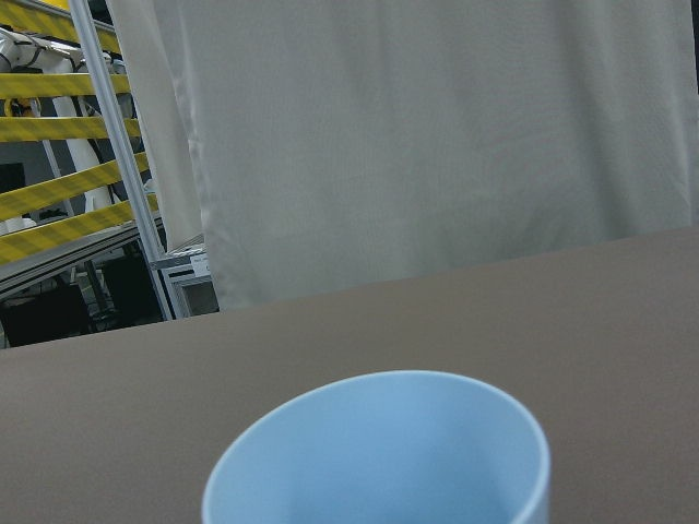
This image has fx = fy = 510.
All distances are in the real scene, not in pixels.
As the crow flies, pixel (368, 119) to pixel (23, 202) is 129.0 centimetres.
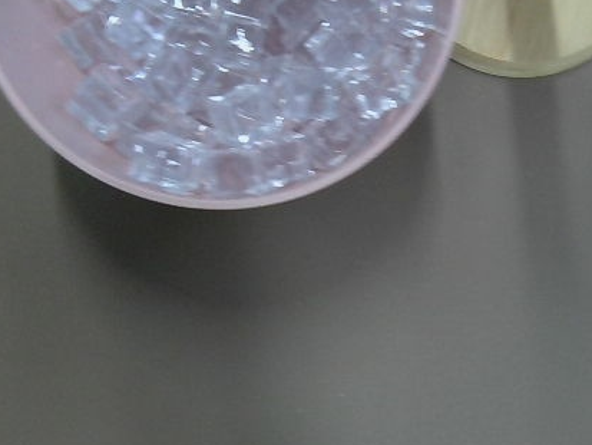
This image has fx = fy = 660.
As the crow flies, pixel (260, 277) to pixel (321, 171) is 9.9 centimetres.
